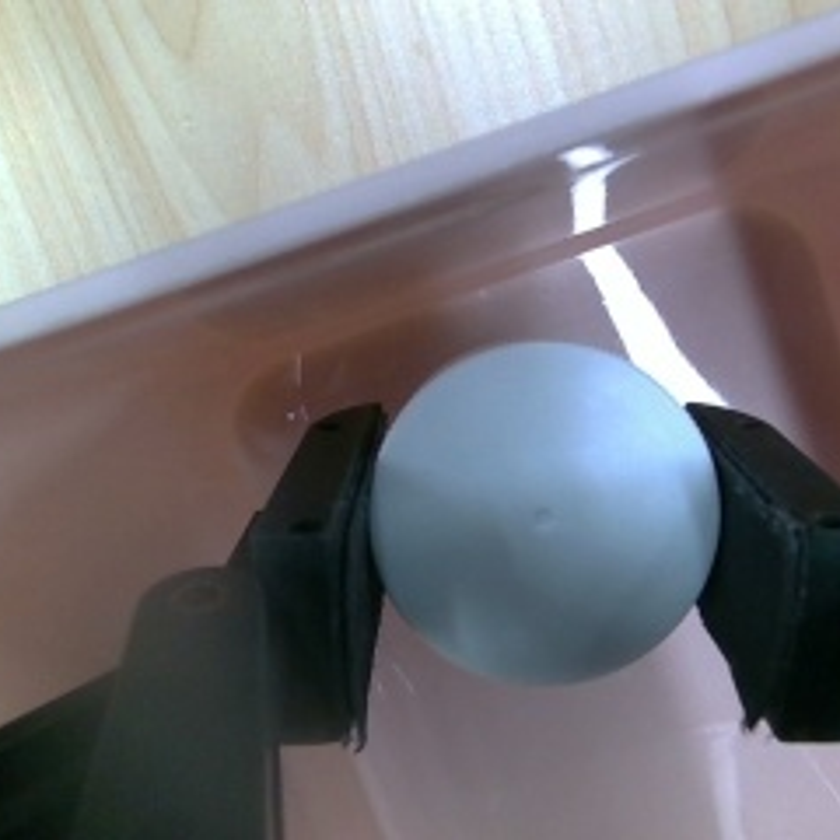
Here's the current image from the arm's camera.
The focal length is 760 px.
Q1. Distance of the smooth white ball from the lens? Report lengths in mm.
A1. Maybe 84 mm.

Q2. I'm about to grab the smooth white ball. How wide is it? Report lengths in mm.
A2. I'd estimate 40 mm.

